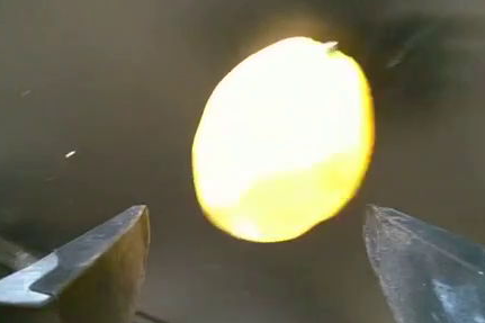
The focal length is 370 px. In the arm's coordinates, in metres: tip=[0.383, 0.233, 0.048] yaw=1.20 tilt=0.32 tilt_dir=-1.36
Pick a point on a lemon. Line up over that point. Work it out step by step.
Lemon: pixel (284, 137)
Where the gripper would land: (270, 197)
Error right in the picture ≈ 0.002 m
Error up in the picture ≈ 0.019 m
Picture right, in the arm's axes = (cos(yaw), sin(yaw)) = (cos(1.20), sin(1.20)) = (0.362, 0.932)
Picture up, in the arm's axes = (-sin(yaw), cos(yaw)) = (-0.932, 0.362)
Move = error right * picture right + error up * picture up = 0.002 * (0.362, 0.932) + 0.019 * (-0.932, 0.362) = (-0.017, 0.009) m
Goal = tip + move = (0.383, 0.233) + (-0.017, 0.009) = (0.366, 0.242) m
Length of the move = sqrt((-0.017)^2 + 0.009^2) = 0.019 m
Lined up before moving (within 0.02 m)? 0.019 < 0.02, so yes
